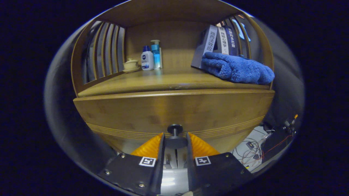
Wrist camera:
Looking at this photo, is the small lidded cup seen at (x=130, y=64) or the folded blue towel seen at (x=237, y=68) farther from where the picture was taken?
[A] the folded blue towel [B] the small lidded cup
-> B
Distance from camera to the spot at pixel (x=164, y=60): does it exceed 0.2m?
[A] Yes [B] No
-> A
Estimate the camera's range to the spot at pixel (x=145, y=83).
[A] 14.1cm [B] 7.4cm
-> A
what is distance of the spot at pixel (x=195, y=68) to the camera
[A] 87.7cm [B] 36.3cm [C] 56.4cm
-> B
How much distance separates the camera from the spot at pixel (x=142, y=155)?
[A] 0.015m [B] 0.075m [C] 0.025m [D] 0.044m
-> B
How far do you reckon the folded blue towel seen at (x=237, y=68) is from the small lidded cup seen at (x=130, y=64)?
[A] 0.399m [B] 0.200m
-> A
